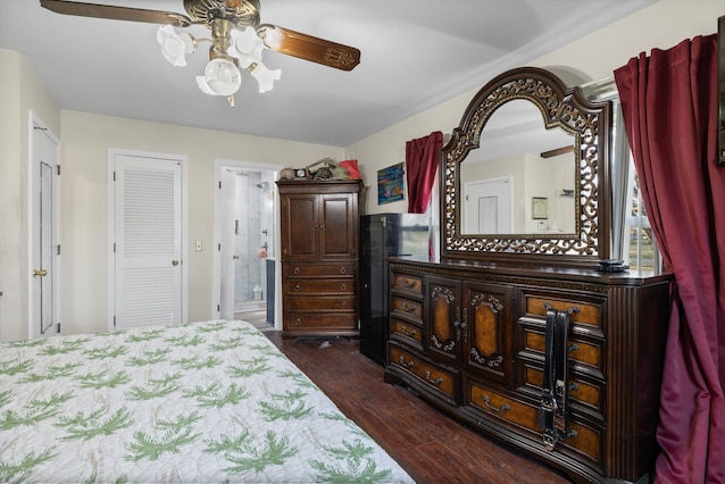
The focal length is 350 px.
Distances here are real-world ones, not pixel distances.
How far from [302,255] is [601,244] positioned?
2947mm

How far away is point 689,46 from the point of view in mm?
1613

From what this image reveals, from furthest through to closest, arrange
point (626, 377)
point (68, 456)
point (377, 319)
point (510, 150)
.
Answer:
1. point (377, 319)
2. point (510, 150)
3. point (626, 377)
4. point (68, 456)

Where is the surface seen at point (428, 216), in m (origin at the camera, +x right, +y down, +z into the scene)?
(0.66, -0.25, 3.48)

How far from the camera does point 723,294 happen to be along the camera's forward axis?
1539 millimetres

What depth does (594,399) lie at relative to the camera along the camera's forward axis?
1.63m

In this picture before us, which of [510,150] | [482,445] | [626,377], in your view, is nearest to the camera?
[626,377]

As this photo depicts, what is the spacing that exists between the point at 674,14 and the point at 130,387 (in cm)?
300

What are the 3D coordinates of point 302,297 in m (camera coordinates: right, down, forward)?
(-0.70, 0.64, 4.08)

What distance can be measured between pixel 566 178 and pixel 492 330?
103 centimetres

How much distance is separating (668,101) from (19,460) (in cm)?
277

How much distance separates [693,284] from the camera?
62.8 inches

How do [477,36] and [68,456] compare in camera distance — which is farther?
[477,36]

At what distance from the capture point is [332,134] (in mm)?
4337

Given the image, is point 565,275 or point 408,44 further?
point 408,44

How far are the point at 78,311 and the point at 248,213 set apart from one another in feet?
9.80

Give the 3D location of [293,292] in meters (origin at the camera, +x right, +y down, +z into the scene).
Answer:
(-0.80, 0.59, 4.09)

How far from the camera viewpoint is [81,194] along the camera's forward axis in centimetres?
358

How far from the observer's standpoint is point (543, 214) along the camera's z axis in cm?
225

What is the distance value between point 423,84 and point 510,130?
0.87 metres

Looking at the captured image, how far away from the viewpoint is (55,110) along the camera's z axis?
3285mm

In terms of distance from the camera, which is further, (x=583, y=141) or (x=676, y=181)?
(x=583, y=141)

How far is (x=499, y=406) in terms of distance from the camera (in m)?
2.03
